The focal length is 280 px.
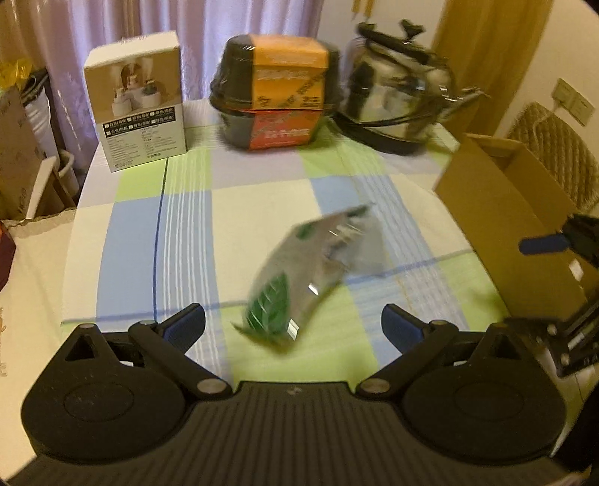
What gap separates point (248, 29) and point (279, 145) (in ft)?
3.486

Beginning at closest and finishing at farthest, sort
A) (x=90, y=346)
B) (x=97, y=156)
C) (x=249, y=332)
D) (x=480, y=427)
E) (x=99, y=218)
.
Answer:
(x=480, y=427)
(x=90, y=346)
(x=249, y=332)
(x=99, y=218)
(x=97, y=156)

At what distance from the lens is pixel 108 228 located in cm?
30.5

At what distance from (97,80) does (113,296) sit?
0.269 metres

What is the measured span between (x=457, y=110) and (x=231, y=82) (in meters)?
0.398

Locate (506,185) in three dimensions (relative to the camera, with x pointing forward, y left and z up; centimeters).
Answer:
(29.2, -28.8, 7.3)

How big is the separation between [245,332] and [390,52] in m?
0.455

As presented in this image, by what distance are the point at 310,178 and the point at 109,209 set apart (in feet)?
0.978

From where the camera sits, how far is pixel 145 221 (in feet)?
1.057

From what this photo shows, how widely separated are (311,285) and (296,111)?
258mm

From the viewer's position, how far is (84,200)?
32.3cm

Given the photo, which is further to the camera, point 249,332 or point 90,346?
point 249,332

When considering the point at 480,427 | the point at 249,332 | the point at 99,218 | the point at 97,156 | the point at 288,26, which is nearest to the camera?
the point at 480,427

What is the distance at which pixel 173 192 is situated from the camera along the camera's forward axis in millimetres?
358

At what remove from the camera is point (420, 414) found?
0.047m

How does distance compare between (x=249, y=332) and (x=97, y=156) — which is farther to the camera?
(x=97, y=156)

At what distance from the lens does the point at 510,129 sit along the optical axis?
746 mm

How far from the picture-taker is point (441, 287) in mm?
325

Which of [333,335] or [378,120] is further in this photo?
[378,120]

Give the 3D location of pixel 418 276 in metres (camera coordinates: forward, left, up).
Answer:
(0.331, -0.160, -0.049)

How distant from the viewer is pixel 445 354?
3.01 inches

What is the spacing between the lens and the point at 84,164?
1226 millimetres

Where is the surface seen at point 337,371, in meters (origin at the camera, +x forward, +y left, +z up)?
(0.249, -0.042, -0.130)
